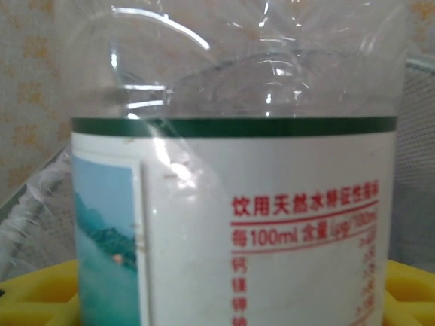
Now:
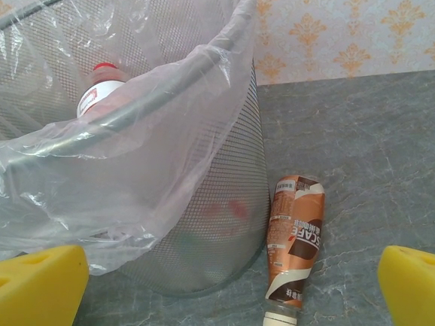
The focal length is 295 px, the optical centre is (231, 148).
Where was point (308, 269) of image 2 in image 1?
out of view
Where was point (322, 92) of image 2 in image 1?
out of view
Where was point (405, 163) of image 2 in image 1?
out of view
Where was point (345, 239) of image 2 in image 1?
out of view
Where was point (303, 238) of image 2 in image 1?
out of view
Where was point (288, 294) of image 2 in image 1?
out of view
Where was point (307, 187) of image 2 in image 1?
out of view
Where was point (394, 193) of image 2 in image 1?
out of view
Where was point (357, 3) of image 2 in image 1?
out of view
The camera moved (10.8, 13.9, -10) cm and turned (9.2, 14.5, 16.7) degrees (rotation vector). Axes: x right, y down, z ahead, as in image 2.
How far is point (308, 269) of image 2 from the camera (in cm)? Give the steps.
In image 1: out of view, so can't triangulate
Depth ≈ 30.4 cm
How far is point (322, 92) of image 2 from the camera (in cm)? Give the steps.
In image 1: out of view, so can't triangulate
Depth ≈ 52.4 cm
